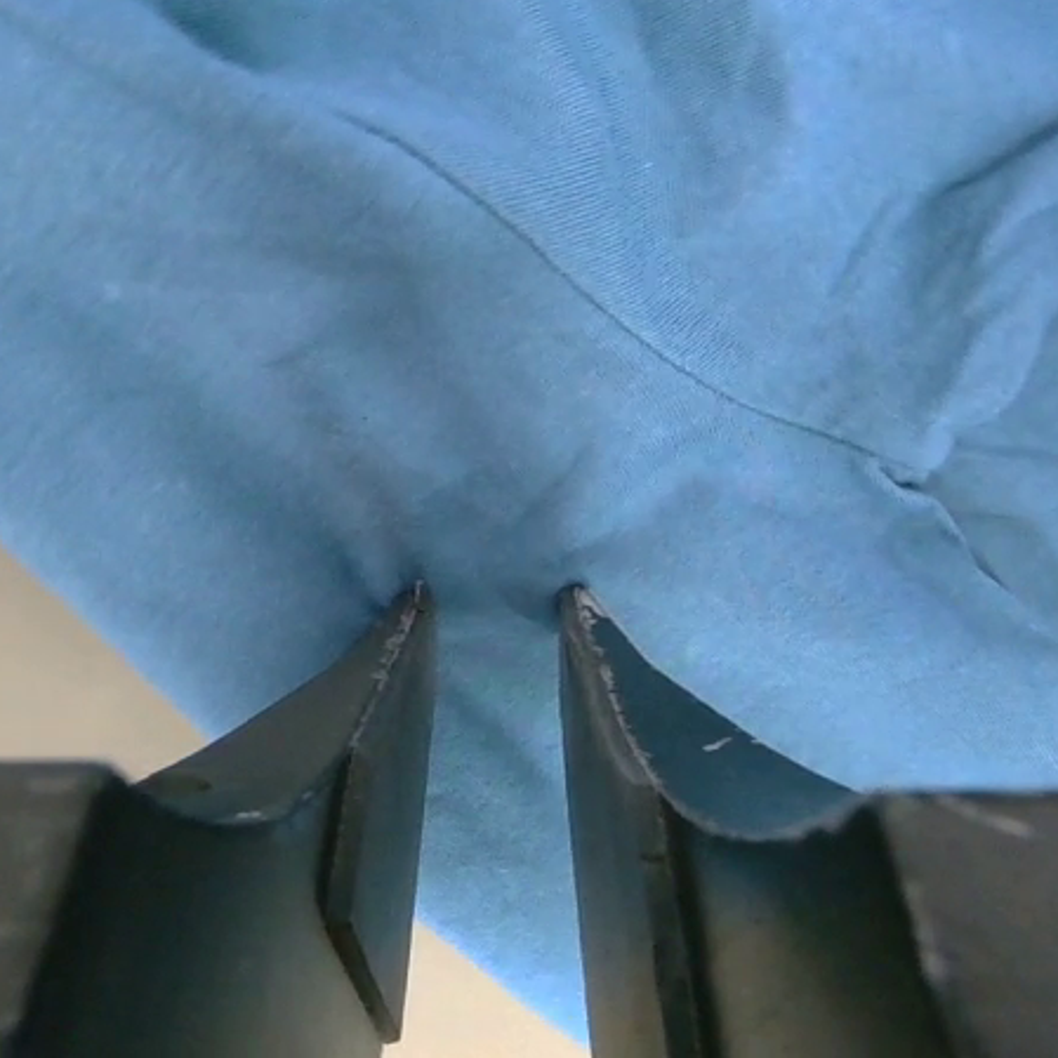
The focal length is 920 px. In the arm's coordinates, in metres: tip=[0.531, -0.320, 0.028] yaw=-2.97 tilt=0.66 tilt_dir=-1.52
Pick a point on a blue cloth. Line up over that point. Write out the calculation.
Blue cloth: at (752, 281)
Where the gripper would land: (491, 612)
Gap right in the image ≈ 0.037 m
Gap up in the image ≈ 0.051 m
Image right, in the arm's axes = (cos(yaw), sin(yaw)) = (cos(-2.97), sin(-2.97)) = (-0.985, -0.171)
Image up, in the arm's axes = (-sin(yaw), cos(yaw)) = (0.171, -0.985)
Move = gap right · image right + gap up · image up = 0.037 · (-0.985, -0.171) + 0.051 · (0.171, -0.985) = (-0.028, -0.057) m
New position = tip + move = (0.531, -0.320) + (-0.028, -0.057) = (0.503, -0.377) m
Distance to move = √((-0.028)² + (-0.057)²) = 0.064 m
Already lined up (within 0.02 m)? 0.064 ≥ 0.02, so no
